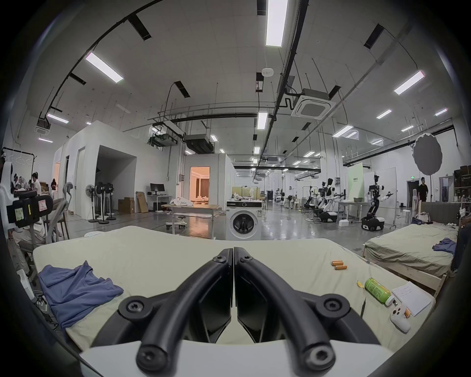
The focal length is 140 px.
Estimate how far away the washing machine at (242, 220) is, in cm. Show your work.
Real span: about 57.2 cm
Endpoints: (226, 220), (260, 220)
Span in pixels = 260 - 226 = 34 px
Depth = focal length * real span / span in pixels = 140 * 57.2 / 34 = 235.5 cm
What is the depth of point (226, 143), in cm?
937.0
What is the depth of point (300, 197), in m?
8.180
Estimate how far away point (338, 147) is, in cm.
608.5
